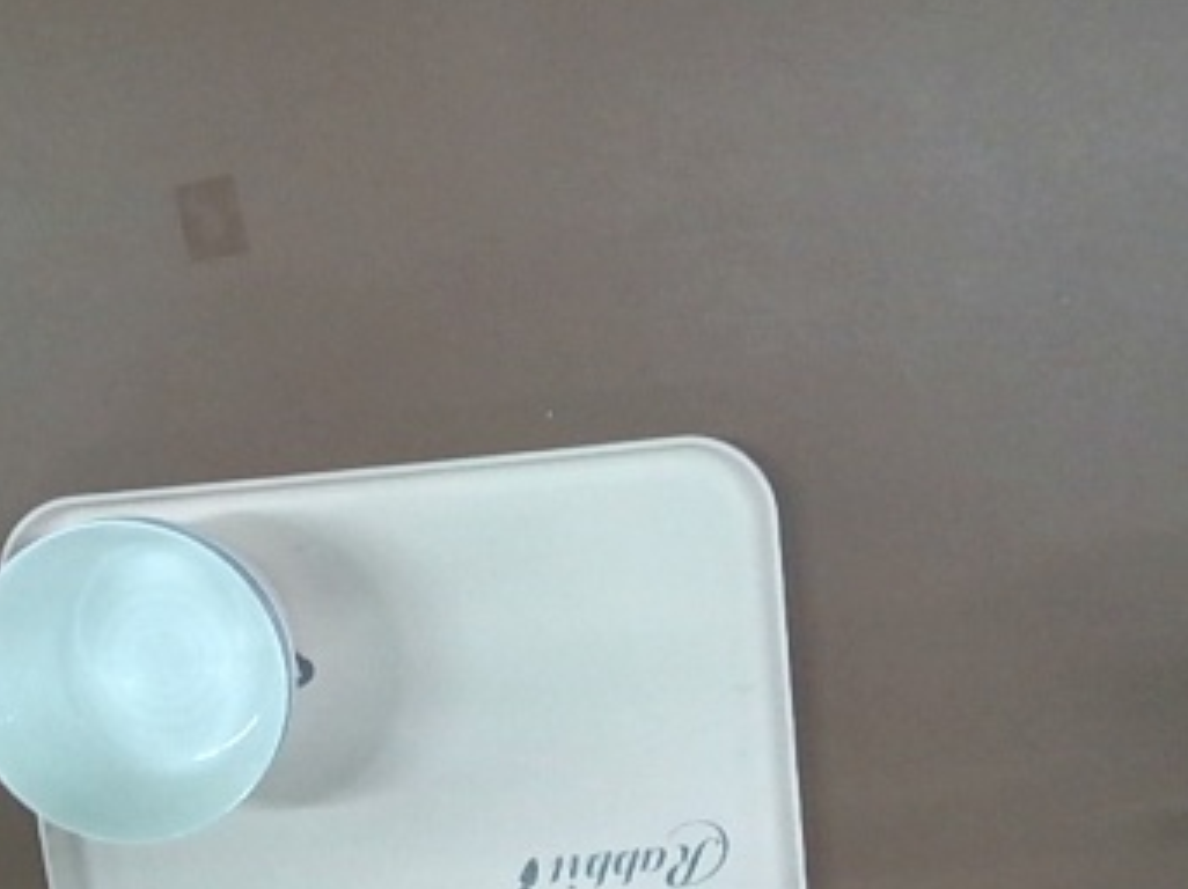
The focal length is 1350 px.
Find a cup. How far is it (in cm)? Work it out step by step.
Location: (123, 665)
Edges: (130, 519), (130, 842)
Apparent size = 842 - 519 = 323 px
Actual size: about 11.8 cm
Depth = focal length * actual size / apparent size = 1350 * 11.8 / 323 = 49.3 cm
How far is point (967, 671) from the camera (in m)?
0.538
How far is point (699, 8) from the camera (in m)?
0.502
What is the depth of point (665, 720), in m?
0.541
